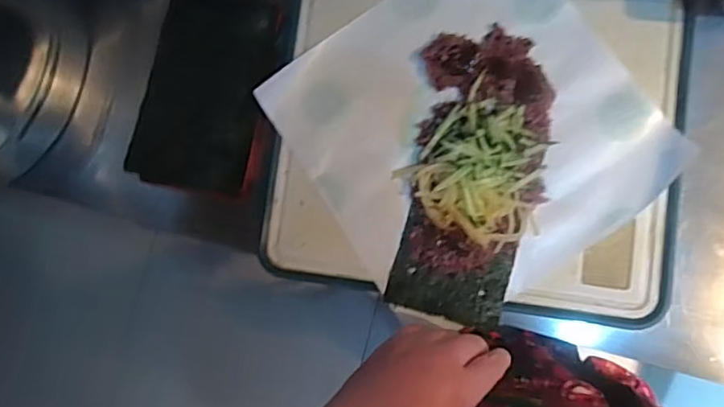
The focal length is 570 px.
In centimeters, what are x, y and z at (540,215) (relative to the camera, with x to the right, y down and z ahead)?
(15.6, 1.1, 49.1)

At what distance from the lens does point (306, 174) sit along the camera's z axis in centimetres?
53.6

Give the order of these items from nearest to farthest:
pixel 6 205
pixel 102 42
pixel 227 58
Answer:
pixel 227 58 → pixel 102 42 → pixel 6 205

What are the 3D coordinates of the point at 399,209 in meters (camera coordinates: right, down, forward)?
(0.035, 0.005, 0.525)

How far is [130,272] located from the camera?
4.569 feet

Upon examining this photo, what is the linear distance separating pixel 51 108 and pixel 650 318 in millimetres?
618

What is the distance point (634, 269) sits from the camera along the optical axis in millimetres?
473

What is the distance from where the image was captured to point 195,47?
54.4cm

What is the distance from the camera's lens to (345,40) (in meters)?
0.536

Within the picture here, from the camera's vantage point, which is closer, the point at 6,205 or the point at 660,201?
the point at 660,201

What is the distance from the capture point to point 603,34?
499mm

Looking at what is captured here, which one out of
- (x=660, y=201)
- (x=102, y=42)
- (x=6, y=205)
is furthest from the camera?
(x=6, y=205)

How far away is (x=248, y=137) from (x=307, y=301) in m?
0.991

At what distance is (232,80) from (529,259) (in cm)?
32.6

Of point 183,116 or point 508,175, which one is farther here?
point 183,116

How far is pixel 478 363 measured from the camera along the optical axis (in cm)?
38.6

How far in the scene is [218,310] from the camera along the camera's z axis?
1.507 meters

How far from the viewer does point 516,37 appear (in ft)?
1.674

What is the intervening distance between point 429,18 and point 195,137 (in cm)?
25.2

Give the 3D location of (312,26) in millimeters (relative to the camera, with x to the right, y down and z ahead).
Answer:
(-49, -176, 563)

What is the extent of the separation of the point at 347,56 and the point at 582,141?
228 mm

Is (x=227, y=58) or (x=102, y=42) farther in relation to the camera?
(x=102, y=42)

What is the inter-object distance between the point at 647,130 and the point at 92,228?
1149 mm
